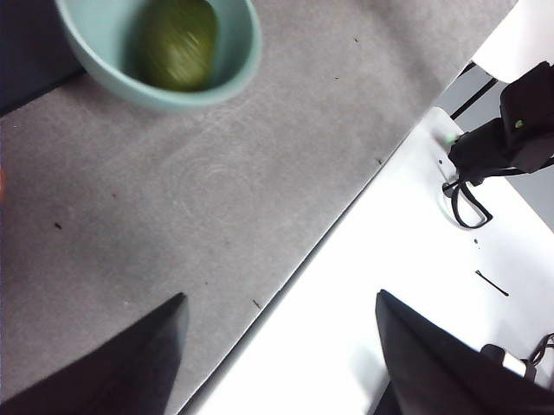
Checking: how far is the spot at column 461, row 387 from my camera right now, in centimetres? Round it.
7

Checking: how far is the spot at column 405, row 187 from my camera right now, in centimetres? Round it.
45

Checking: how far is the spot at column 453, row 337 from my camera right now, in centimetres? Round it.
9

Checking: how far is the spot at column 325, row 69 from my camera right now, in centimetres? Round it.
45

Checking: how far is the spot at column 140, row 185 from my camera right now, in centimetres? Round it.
31

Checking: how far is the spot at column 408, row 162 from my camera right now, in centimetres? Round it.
46

